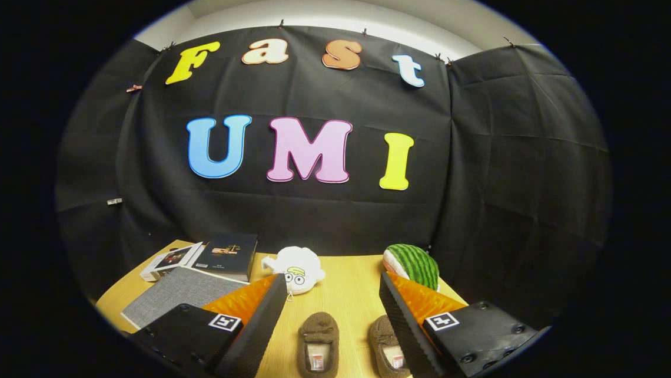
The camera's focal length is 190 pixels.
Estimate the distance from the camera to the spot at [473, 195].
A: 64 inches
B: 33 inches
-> B
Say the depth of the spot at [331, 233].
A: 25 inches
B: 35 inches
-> B
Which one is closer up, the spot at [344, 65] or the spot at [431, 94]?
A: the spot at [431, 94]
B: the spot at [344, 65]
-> B
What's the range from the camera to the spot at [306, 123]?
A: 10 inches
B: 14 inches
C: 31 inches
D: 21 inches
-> C
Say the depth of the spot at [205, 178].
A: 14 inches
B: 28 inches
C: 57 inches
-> B
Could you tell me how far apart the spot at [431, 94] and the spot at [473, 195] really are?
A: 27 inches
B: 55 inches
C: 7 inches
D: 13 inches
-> A
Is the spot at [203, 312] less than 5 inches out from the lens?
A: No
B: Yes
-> B
